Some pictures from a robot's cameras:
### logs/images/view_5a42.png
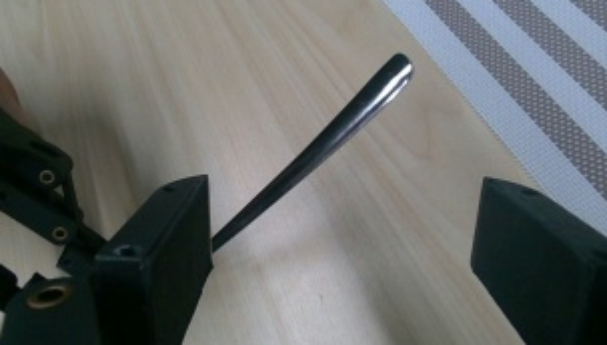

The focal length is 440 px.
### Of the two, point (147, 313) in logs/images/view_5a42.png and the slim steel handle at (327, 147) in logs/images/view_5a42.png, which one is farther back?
The slim steel handle at (327, 147) in logs/images/view_5a42.png

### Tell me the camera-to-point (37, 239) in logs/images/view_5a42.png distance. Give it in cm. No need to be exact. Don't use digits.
Twenty-three centimetres

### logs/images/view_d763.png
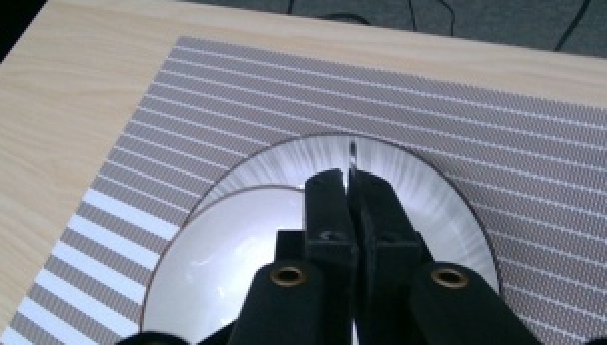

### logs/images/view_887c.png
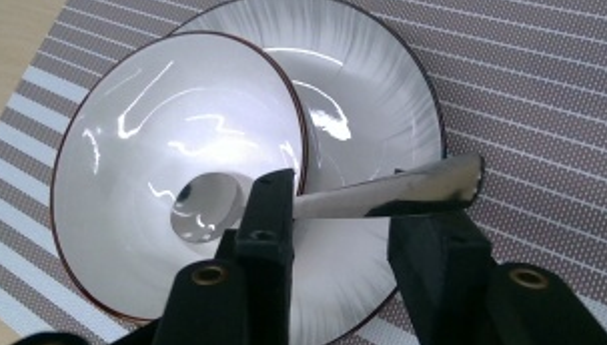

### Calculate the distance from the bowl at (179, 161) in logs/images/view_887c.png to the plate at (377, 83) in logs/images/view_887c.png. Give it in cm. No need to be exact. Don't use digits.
Ten centimetres

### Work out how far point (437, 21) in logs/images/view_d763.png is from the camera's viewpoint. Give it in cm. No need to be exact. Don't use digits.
One hundred fourteen centimetres

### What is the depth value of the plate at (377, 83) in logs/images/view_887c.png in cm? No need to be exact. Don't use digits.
Twenty-two centimetres

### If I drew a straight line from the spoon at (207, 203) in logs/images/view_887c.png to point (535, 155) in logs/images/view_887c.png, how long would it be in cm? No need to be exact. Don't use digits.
Fifteen centimetres

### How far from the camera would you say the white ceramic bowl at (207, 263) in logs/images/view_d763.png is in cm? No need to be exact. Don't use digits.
Twenty-two centimetres

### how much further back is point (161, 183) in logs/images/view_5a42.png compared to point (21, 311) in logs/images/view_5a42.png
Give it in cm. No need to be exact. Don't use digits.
Sixteen centimetres

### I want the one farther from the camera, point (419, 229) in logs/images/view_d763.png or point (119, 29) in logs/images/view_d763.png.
Point (119, 29) in logs/images/view_d763.png

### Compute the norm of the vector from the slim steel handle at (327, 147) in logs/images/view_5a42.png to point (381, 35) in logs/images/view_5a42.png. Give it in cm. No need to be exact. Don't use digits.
Ten centimetres

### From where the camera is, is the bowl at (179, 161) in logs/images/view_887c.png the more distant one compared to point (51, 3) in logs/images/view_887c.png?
No

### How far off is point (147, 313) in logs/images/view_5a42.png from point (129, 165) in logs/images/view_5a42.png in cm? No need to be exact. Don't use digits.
Eighteen centimetres

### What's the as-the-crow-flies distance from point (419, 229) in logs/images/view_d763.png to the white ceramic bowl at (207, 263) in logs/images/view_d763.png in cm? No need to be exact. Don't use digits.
Twelve centimetres

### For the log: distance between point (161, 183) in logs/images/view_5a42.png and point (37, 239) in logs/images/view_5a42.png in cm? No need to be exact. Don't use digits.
Eight centimetres

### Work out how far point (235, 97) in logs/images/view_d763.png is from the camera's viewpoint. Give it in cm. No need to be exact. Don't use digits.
Thirty-four centimetres

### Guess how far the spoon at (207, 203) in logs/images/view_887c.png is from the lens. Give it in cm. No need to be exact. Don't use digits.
Twenty centimetres

